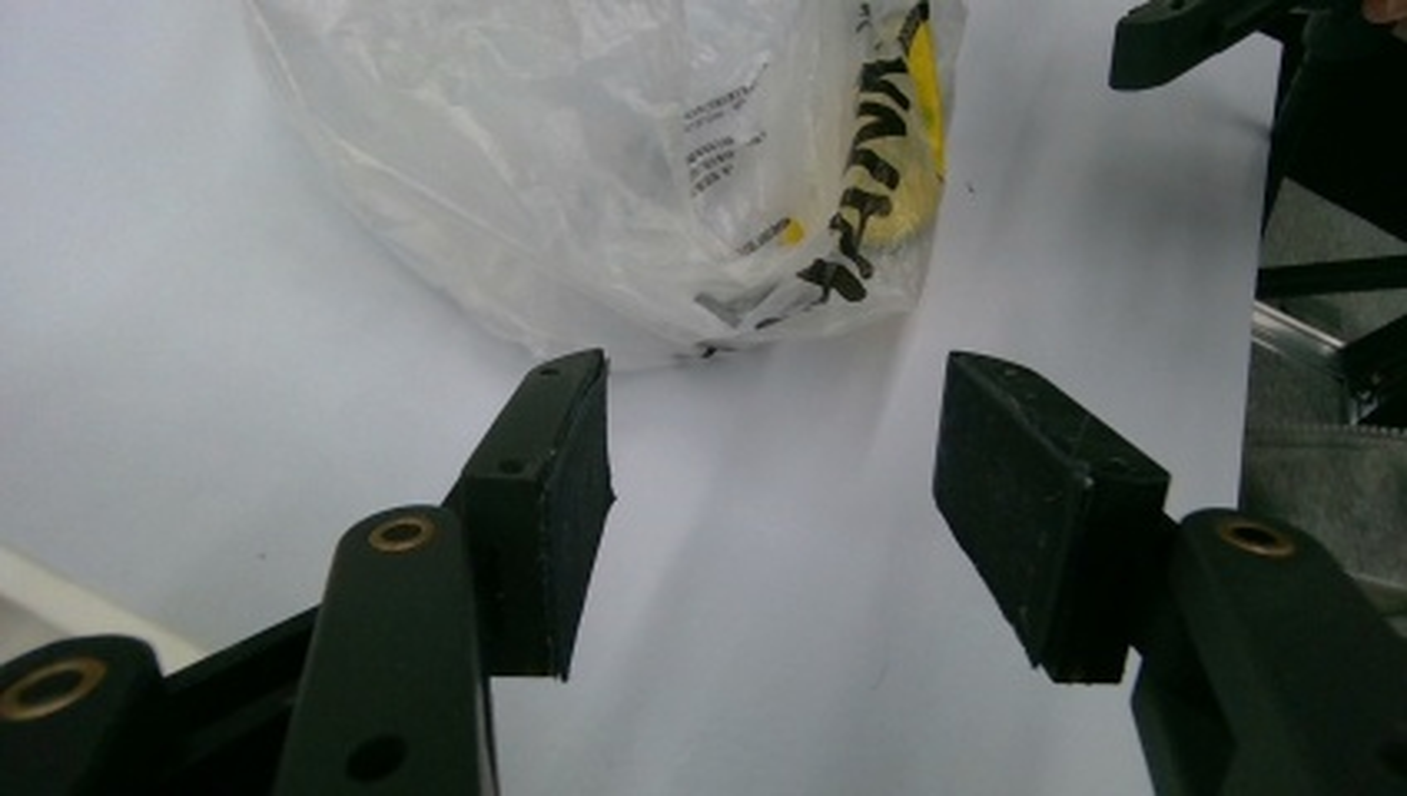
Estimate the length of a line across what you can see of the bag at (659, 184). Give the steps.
Actual span ≈ 16.8 cm
Endpoints: (340, 184), (940, 184)
Apparent span = 940 - 340 = 600 px
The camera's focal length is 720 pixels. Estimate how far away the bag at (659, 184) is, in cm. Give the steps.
Distance = focal length · actual span / apparent span = 720 · 16.8 / 600 = 20.2 cm
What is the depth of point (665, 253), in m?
0.19
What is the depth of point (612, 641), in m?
0.18
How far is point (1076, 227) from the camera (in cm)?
27.8
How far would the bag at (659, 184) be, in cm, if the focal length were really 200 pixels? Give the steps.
Distance = focal length · actual span / apparent span = 200 · 16.8 / 600 = 5.6 cm
